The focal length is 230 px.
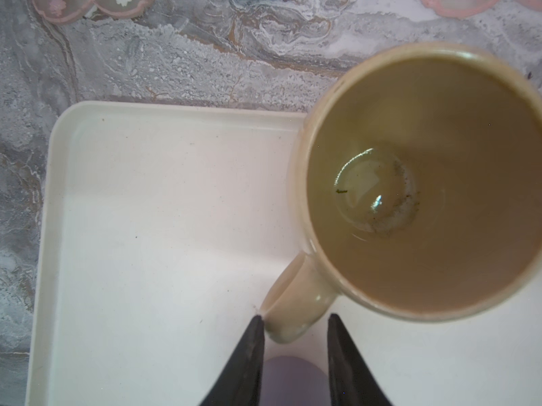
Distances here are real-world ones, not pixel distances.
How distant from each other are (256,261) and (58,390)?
200 millimetres

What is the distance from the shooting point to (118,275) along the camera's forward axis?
20.0cm

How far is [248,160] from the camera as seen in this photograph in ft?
0.573

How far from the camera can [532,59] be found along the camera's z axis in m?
0.133

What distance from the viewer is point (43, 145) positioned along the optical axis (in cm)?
21.9

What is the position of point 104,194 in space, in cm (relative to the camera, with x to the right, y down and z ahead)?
(-13.5, -0.7, 20.2)

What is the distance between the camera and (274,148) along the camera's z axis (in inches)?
6.69

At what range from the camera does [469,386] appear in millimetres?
142

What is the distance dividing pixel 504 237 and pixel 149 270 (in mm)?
219

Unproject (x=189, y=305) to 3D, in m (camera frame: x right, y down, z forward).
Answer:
(-0.062, 0.075, 0.187)

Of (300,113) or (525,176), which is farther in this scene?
(300,113)

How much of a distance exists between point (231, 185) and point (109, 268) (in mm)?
122

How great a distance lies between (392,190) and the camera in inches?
5.68

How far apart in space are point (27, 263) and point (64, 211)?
0.061 m

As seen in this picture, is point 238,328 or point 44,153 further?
point 44,153

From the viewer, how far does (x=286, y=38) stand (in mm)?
170

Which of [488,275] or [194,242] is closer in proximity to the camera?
[488,275]
